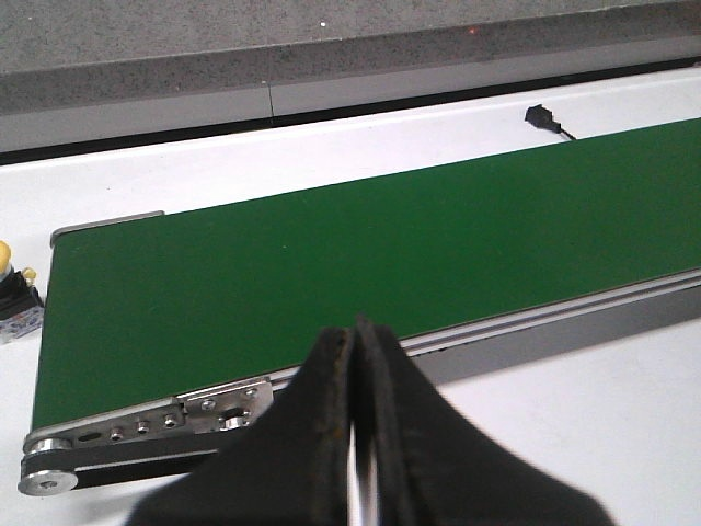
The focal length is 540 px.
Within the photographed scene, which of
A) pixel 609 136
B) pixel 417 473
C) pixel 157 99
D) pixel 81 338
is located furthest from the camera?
pixel 157 99

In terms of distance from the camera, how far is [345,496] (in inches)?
2.87

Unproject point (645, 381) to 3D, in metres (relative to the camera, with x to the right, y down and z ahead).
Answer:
(0.209, 0.102, 0.384)

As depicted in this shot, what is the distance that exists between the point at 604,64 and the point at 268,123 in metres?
0.41

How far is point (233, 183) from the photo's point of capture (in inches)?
20.89

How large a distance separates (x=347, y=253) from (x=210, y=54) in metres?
0.27

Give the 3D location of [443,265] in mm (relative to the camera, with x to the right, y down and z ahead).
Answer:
(63, 19, 367)

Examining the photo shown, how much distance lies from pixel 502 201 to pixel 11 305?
1.209 ft

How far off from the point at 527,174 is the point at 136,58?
36.6 centimetres

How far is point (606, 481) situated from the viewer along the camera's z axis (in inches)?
13.33

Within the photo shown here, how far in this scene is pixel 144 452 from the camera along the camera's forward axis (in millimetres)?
293

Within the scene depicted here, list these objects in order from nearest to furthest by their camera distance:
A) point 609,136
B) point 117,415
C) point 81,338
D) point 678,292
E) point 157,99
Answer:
point 117,415
point 81,338
point 678,292
point 609,136
point 157,99

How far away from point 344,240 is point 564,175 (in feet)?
0.62

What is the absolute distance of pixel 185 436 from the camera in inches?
11.93

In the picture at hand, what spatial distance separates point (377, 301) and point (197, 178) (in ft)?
0.90

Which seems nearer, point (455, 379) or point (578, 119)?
point (455, 379)

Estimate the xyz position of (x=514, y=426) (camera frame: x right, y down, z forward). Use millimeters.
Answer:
(109, 126, 361)

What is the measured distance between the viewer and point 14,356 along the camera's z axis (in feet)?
1.31

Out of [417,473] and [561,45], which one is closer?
[417,473]

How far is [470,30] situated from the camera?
55.9cm

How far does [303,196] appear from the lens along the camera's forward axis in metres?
0.41

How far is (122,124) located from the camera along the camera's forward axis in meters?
0.55

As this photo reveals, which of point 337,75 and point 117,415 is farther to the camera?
point 337,75
